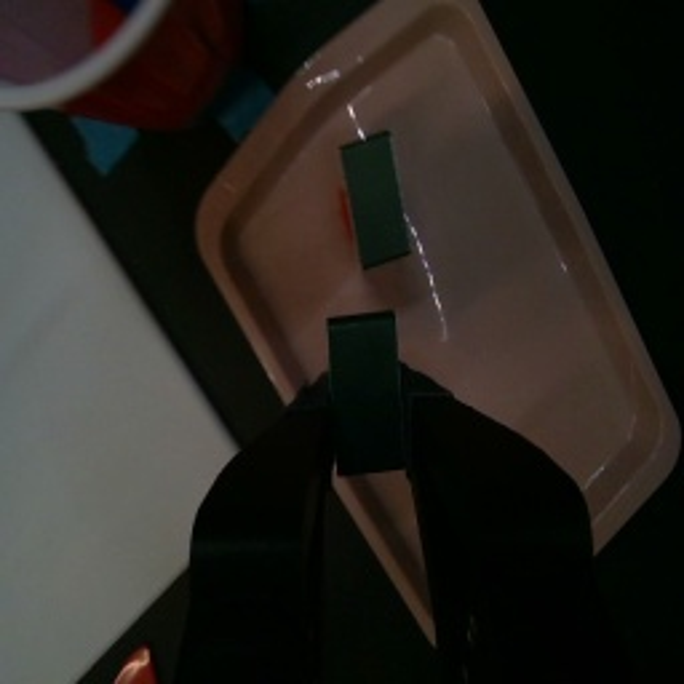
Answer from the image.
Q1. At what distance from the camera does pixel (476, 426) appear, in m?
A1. The depth is 0.10 metres.

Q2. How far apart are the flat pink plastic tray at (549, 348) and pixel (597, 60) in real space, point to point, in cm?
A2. Estimated: 10 centimetres.

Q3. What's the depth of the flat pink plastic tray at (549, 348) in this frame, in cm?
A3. The flat pink plastic tray at (549, 348) sits about 19 centimetres away.

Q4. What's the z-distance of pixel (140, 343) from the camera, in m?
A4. Its depth is about 0.19 metres.

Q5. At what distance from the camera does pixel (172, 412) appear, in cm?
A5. 19 centimetres, roughly.

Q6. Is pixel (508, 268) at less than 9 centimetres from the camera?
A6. Nope

